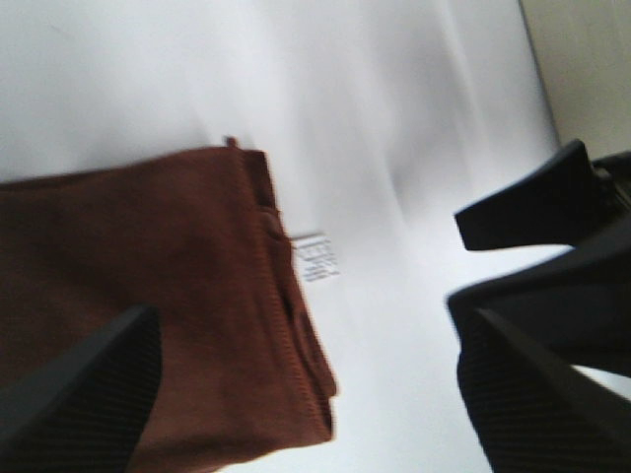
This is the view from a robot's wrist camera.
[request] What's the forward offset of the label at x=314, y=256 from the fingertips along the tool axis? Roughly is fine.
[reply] 15 centimetres from the fingertips.
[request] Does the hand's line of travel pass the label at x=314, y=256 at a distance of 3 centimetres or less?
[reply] No.
